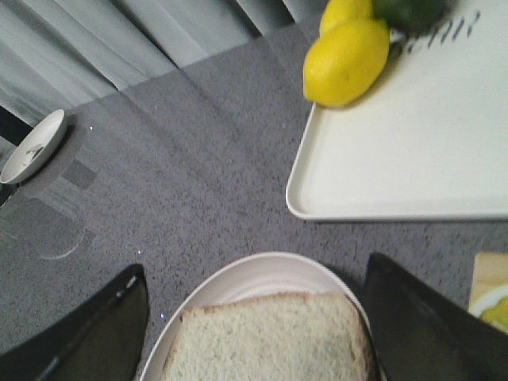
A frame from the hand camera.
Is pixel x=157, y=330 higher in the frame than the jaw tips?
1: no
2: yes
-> 1
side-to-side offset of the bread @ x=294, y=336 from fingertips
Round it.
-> 2cm to the right.
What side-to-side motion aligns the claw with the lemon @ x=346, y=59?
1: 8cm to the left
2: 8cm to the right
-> 2
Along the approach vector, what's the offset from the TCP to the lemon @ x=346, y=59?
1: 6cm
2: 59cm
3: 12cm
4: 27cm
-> 4
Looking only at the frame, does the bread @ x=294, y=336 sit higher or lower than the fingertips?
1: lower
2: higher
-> 1
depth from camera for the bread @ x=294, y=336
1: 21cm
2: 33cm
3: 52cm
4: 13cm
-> 1
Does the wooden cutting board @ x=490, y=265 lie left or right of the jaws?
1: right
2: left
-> 1
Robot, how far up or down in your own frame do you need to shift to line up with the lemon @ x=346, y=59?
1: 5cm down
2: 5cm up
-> 2
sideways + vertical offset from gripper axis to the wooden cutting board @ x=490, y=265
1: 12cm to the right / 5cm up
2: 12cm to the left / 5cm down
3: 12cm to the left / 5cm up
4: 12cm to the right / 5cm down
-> 4
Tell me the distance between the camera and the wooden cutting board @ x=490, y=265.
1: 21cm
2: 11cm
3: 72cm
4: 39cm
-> 1
